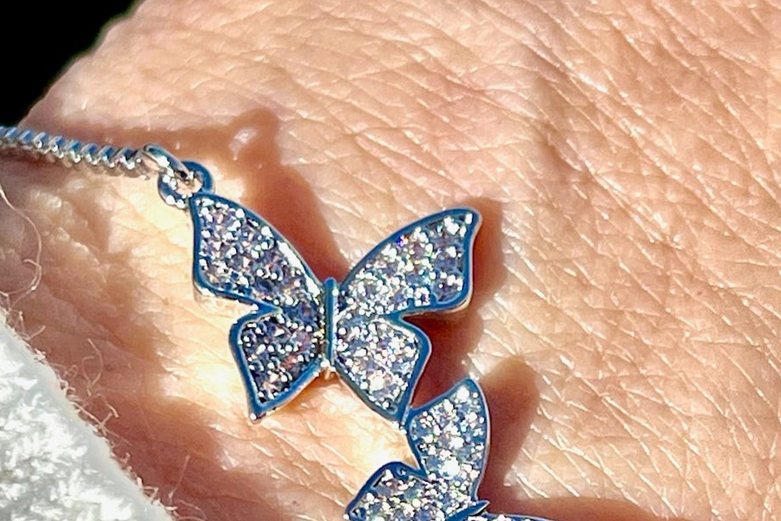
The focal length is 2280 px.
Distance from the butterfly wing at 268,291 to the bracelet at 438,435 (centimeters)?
It comes to 1.1 cm.

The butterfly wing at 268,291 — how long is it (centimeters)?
1.1 cm, roughly.

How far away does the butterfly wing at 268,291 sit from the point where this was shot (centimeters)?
11.6 cm or so.

